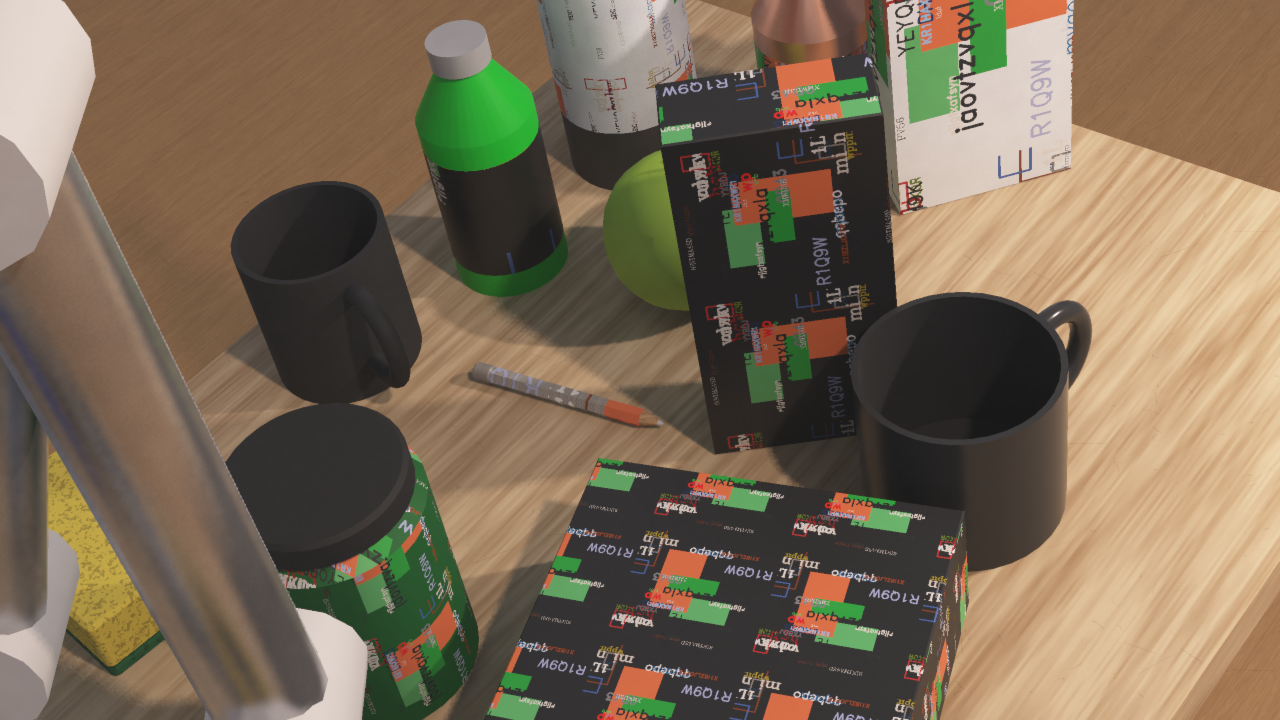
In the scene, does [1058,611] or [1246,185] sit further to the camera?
[1246,185]

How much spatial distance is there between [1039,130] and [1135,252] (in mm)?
81

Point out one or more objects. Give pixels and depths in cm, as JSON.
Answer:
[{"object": "box", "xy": [780, 240], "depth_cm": 78.8}, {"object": "jar", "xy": [363, 548], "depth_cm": 71.9}]

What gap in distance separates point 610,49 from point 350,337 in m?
0.199

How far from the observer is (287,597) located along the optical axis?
0.625 metres

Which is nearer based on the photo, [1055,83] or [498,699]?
[498,699]

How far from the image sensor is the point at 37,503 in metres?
0.617

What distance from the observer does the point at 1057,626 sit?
0.783 meters

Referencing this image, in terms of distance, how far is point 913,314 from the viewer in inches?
32.17

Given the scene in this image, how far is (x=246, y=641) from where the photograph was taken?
0.608 m

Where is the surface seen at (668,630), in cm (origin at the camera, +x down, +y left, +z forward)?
(10.5, -1.1, 73.4)

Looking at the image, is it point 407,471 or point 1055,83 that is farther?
point 1055,83

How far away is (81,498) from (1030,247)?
476mm

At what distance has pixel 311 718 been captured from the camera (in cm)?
64.2

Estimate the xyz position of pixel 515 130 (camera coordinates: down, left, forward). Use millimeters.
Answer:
(-111, 60, 915)

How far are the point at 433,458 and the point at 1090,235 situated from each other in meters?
0.346

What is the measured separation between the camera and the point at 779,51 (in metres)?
0.952

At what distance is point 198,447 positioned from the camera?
0.562 m
